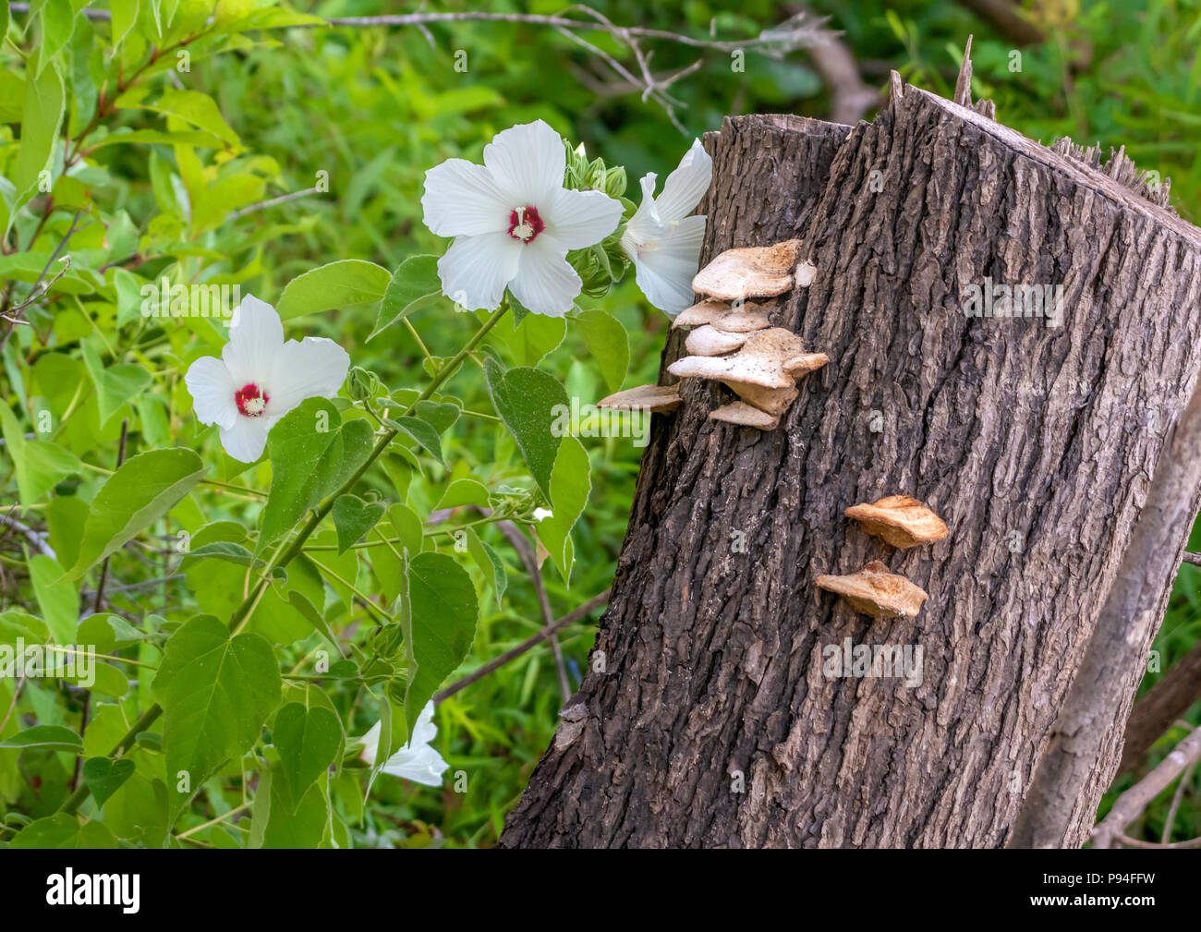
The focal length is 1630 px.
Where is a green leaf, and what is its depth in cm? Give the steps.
Pixel: (212, 699)
Endpoints: (173, 822), (228, 632)
Size in pixels = sqrt((228 - 173)^2 + (822 - 632)^2) = 198 px
Actual size ≈ 10.7 cm
Depth = focal length * actual size / size in pixels = 1630 * 10.7 / 198 = 88.1 cm
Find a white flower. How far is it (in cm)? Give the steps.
Pixel: (513, 221)
Endpoints: (513, 296), (520, 125)
Size in pixels = sqrt((520 - 513)^2 + (296 - 125)^2) = 171 px
Actual size ≈ 9.3 cm
Depth = focal length * actual size / size in pixels = 1630 * 9.3 / 171 = 88.6 cm
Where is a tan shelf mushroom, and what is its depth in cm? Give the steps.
Pixel: (756, 372)
Endpoints: (669, 371), (829, 360)
Size in pixels = sqrt((829 - 669)^2 + (371 - 360)^2) = 160 px
Actual size ≈ 9.0 cm
Depth = focal length * actual size / size in pixels = 1630 * 9.0 / 160 = 91.7 cm
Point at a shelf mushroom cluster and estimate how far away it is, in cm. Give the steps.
Pixel: (737, 338)
Endpoints: (668, 410), (795, 239)
Size in pixels = sqrt((795 - 668)^2 + (410 - 239)^2) = 213 px
Actual size ≈ 12.2 cm
Depth = focal length * actual size / size in pixels = 1630 * 12.2 / 213 = 93.4 cm
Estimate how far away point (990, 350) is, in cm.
90.6
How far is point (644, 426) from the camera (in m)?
0.98
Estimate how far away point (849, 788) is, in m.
0.89
